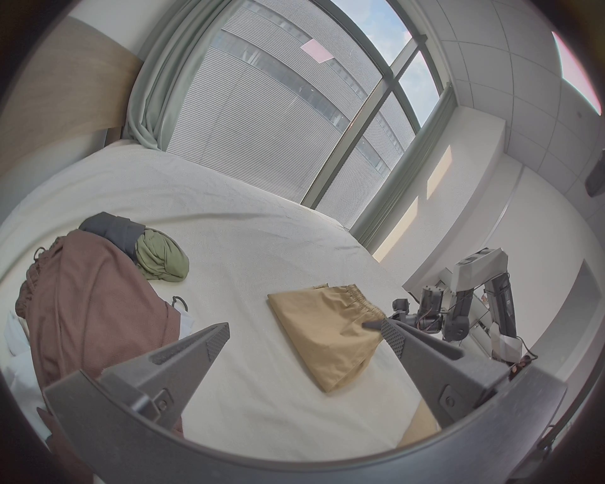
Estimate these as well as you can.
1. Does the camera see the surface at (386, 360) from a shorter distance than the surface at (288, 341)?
no
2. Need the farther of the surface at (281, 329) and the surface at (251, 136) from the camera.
surface at (251, 136)
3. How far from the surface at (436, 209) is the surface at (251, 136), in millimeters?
2136
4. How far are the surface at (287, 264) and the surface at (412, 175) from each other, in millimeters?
2111
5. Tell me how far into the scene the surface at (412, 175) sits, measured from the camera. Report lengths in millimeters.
1755
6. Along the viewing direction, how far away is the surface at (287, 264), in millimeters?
544
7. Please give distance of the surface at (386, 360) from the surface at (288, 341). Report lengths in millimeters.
324
